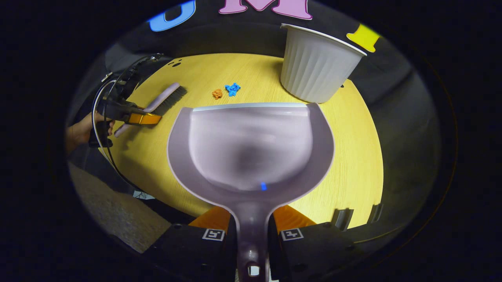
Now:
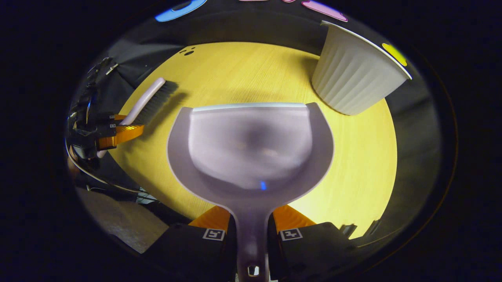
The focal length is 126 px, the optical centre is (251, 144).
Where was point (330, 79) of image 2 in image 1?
[294, 73]
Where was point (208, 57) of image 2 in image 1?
[193, 67]
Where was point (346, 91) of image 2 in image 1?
[309, 79]
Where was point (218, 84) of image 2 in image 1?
[198, 89]
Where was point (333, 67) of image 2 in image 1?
[294, 60]
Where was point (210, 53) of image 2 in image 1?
[196, 65]
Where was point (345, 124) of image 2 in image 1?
hidden
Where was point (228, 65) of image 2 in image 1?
[209, 73]
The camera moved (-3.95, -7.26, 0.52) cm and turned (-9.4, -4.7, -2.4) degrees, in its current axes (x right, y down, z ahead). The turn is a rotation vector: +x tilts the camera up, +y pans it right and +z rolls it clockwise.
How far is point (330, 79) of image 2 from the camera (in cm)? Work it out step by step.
In image 1: (294, 73)
Lens distortion: too large to triangulate
Depth by eye ≈ 20.7 cm
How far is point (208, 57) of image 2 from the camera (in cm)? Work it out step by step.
In image 1: (193, 67)
Lens distortion: too large to triangulate
Depth by eye ≈ 38.4 cm
